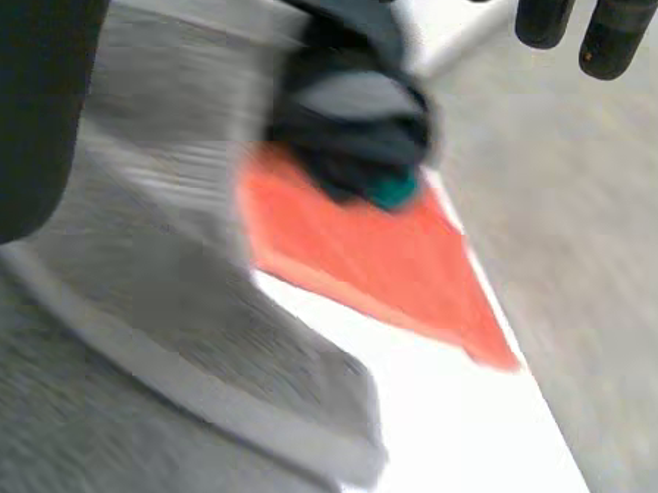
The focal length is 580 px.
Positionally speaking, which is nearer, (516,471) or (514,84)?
(516,471)

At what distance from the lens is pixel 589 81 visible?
70.8 centimetres

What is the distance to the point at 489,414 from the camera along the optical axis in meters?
0.48

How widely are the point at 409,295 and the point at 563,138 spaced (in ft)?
1.25

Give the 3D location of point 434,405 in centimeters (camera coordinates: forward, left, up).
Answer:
(41.2, -7.4, -11.2)

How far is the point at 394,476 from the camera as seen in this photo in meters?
0.33

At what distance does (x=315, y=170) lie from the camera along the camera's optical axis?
434 millimetres

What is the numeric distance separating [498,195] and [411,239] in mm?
265

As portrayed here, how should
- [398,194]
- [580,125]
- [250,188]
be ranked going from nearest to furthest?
[250,188]
[398,194]
[580,125]

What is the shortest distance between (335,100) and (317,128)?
30mm

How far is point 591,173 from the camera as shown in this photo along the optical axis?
2.212 feet

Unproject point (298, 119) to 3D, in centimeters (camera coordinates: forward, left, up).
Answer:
(38.8, 2.0, 8.6)

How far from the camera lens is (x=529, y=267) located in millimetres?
692

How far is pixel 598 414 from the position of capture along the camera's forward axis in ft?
1.96

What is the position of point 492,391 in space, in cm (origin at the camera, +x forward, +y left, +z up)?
(51.9, -14.7, -12.9)

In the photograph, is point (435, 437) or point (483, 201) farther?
point (483, 201)

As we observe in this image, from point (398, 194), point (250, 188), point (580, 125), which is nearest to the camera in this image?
point (250, 188)

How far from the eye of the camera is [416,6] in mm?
769

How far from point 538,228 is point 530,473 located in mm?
313

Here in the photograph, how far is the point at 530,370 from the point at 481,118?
0.35 m

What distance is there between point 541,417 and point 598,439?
63 millimetres

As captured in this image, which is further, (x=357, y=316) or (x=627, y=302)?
(x=627, y=302)

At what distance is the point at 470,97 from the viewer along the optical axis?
2.703 feet
